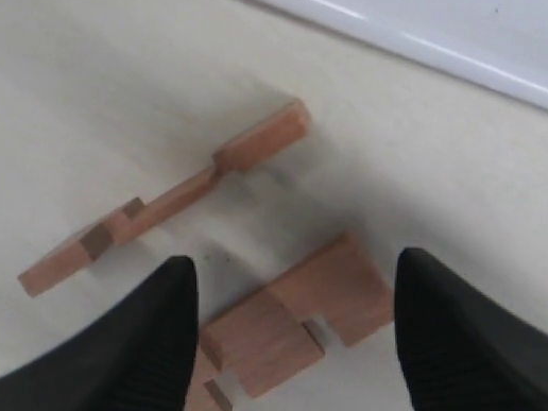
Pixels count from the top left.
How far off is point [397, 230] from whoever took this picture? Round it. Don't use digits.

Fourteen centimetres

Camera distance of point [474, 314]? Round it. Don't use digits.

Nine centimetres

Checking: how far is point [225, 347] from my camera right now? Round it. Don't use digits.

Fifteen centimetres

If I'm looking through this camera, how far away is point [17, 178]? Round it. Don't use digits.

Fourteen centimetres

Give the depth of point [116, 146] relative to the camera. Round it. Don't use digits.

Fourteen centimetres

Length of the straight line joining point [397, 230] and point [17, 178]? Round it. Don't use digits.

Ten centimetres

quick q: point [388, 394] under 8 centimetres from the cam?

No

